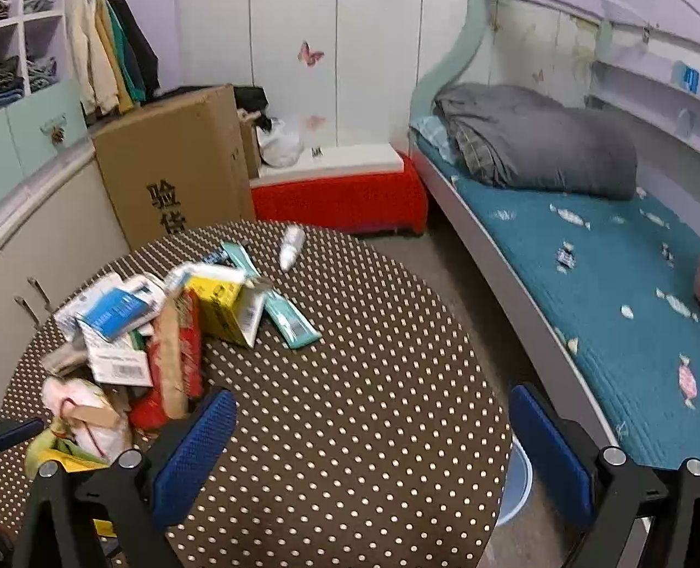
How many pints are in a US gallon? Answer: There are 8 pints in a US gallon.
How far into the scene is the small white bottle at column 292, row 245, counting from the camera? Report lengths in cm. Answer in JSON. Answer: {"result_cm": 39.0}
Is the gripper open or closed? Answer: Open
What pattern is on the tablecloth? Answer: White polka dots on brown
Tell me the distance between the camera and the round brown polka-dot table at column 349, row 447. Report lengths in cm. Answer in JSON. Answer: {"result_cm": 22.7}
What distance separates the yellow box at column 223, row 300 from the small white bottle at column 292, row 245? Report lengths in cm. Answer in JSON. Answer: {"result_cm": 14.1}
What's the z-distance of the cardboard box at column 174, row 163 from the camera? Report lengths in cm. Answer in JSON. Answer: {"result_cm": 90.8}
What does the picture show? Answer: A robot gripper with blue pads reaches over a round table holding a pile of boxes and packets, in a bedroom with a bed and a large cardboard box.
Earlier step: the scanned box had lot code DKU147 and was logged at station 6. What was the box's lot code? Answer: DKU147
